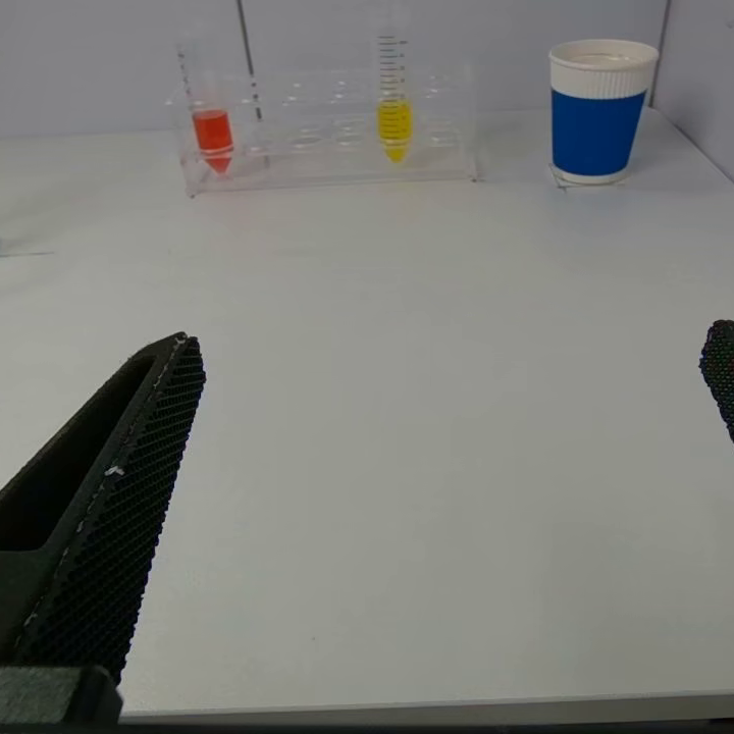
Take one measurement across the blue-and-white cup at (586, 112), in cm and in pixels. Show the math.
Real size ≈ 6.4 cm
Opposite edges: (552, 112), (640, 112)
Apparent size = 640 - 552 = 88 px
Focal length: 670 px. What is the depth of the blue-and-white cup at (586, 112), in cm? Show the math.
Depth = focal length * real size / apparent size = 670 * 6.4 / 88 = 48.7 cm
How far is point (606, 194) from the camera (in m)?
0.510
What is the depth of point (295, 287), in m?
0.422
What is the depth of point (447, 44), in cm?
63.4
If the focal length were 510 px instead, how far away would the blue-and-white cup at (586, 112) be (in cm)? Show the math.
Depth = focal length * real size / apparent size = 510 * 6.4 / 88 = 37.1 cm
